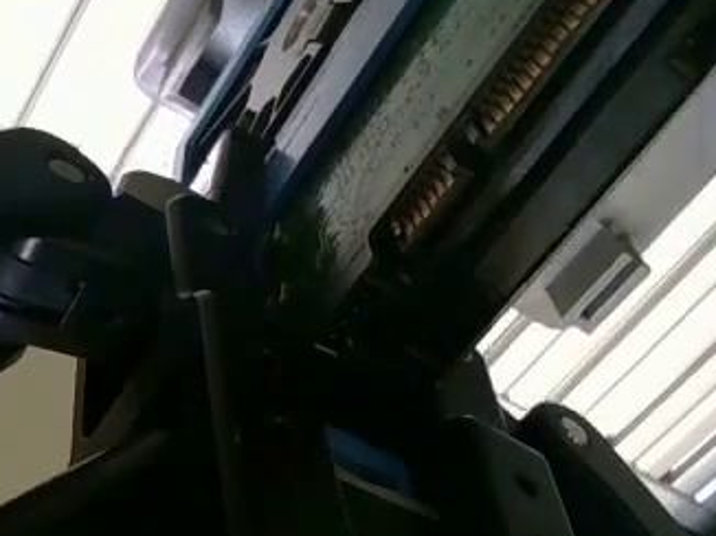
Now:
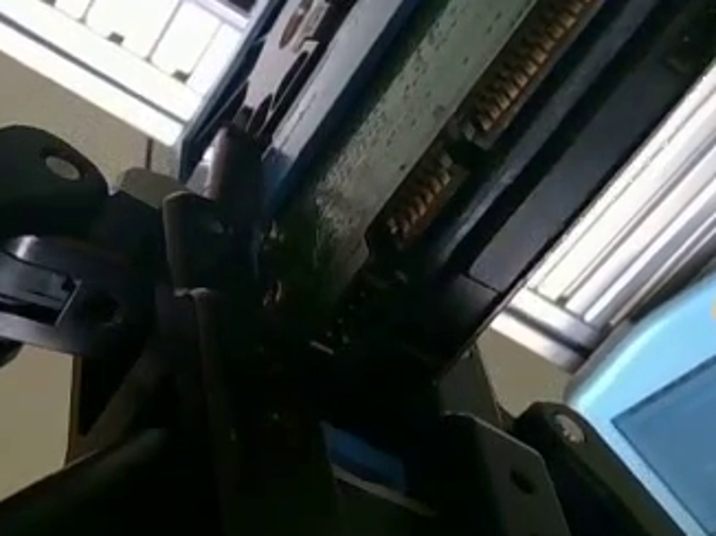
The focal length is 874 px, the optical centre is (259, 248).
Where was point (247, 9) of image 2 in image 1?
hidden
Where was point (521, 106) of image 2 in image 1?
moved
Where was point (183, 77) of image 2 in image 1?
hidden
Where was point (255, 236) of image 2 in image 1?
moved
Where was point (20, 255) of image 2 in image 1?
moved
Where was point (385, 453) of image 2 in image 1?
on the gripper
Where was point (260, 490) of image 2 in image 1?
on the gripper
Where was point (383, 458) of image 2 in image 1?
on the gripper
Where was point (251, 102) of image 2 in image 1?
moved
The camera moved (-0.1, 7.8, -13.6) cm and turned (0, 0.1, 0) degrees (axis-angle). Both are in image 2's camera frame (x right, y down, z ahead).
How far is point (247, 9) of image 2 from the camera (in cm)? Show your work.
Same point in image 1: hidden, so can't triangulate
Depth by eye ~ 44.7 cm
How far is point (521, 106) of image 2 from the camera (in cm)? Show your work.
Same point in image 1: it moved, so can't triangulate
Depth by eye ~ 9.8 cm
